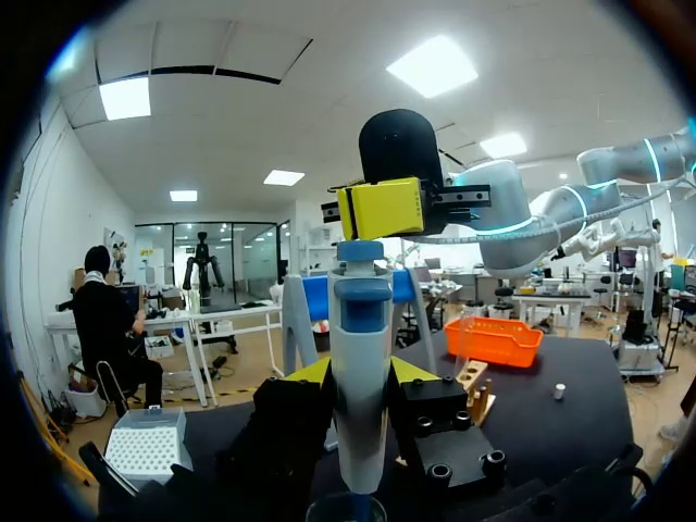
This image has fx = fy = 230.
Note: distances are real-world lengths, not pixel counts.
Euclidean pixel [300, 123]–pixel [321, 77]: 2.5 feet.
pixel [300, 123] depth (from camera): 6.9 feet.
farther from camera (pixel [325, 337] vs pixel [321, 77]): Pixel [325, 337].
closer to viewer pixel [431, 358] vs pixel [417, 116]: Pixel [417, 116].
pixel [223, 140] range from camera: 6.9 feet.
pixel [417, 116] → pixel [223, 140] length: 9.8 feet.
